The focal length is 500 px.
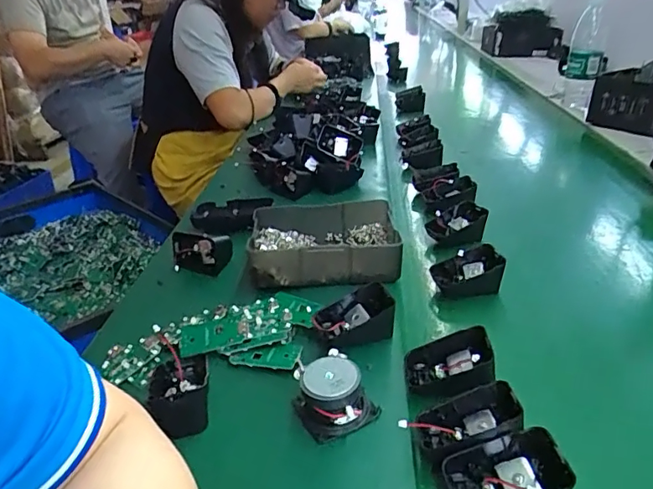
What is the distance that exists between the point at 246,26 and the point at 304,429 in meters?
1.178

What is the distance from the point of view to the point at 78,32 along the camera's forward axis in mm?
1785

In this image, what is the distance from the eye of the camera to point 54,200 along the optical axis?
4.368 feet

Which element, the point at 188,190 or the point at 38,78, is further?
the point at 38,78

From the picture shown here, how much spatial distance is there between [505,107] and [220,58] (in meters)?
0.830

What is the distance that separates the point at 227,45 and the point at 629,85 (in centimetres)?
84.2

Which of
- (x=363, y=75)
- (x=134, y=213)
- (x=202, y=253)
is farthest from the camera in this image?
(x=363, y=75)

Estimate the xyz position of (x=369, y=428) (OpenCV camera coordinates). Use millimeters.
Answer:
(31, 133, 362)

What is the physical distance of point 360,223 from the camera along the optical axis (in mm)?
600

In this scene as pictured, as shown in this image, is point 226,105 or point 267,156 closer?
point 267,156

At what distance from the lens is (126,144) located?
178.3 cm

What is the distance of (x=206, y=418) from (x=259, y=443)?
4.9 centimetres

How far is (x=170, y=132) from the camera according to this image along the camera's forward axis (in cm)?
131.7

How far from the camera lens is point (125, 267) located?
1029 mm

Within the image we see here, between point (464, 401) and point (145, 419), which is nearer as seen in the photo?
point (145, 419)

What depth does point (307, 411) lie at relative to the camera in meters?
0.376

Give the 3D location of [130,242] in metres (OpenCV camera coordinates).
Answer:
(-0.451, -0.005, 1.151)

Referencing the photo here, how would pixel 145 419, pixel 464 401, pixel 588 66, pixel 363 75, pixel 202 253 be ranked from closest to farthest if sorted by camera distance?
pixel 145 419
pixel 464 401
pixel 202 253
pixel 588 66
pixel 363 75

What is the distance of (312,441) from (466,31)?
2.212 metres

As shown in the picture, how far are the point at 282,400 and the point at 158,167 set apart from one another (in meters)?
1.073

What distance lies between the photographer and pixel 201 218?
0.673 meters

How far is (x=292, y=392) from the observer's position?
399 mm

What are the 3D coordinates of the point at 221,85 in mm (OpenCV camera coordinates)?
(-239, -362, 1140)
